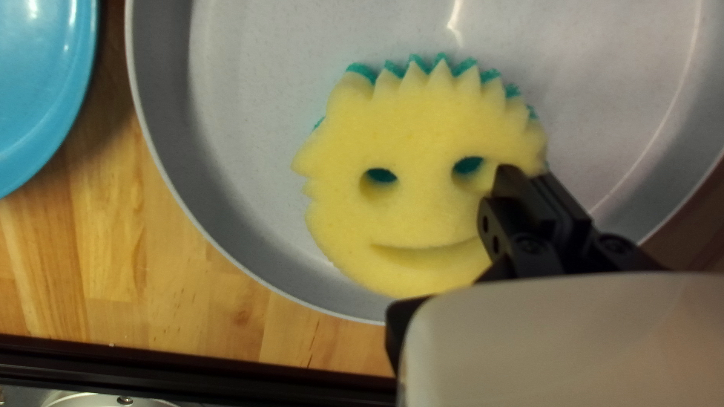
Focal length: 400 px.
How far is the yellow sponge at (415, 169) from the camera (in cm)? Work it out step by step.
True size: about 9.9 cm
Edges: (351, 278), (477, 66)
Size in pixels = sqrt((477 - 351)^2 + (278 - 66)^2) = 247 px
Distance = focal length * true size / size in pixels = 400 * 9.9 / 247 = 16.0 cm
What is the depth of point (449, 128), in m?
0.144
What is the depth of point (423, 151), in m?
0.148
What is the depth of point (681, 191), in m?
0.190
